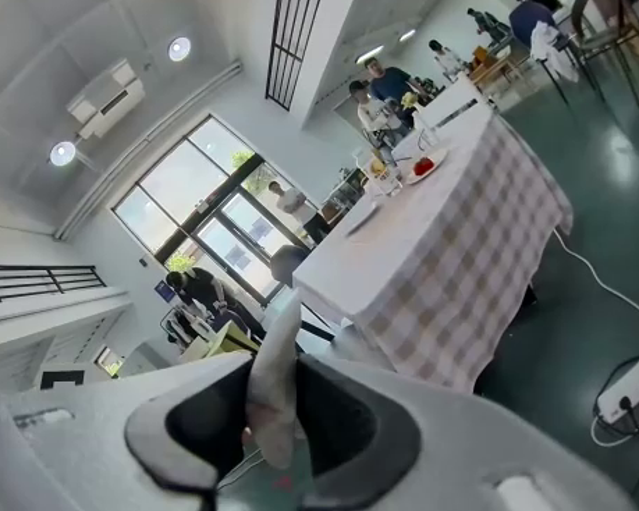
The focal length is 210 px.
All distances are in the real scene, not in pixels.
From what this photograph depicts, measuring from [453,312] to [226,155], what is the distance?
5.21 meters

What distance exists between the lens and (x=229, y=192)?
4.30 meters

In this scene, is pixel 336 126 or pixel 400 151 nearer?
pixel 400 151

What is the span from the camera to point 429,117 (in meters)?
0.91

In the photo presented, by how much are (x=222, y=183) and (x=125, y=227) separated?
8.110 feet

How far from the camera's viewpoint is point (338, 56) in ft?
10.46

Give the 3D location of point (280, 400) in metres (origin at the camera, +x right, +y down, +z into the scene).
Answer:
(-0.016, 0.071, 0.091)

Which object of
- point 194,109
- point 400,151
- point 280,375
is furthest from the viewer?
point 194,109

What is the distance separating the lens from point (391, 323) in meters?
0.34

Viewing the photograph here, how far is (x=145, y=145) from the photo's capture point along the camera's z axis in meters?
3.30

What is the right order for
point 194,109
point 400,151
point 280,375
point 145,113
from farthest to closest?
point 194,109, point 145,113, point 400,151, point 280,375

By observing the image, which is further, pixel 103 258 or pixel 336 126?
pixel 336 126

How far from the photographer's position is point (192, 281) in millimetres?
2388

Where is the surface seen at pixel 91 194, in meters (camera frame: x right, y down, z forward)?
(-4.773, -1.309, 2.740)

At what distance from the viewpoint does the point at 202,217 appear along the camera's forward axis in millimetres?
4117

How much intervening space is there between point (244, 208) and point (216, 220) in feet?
2.27

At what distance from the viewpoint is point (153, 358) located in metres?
3.19

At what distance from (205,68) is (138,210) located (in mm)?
3880

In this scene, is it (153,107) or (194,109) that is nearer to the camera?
(153,107)

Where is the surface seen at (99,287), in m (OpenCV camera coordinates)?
(-4.646, 0.765, 2.984)

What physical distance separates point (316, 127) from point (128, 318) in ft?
20.79

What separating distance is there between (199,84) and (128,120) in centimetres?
187.4

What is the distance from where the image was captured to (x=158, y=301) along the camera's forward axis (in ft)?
11.77
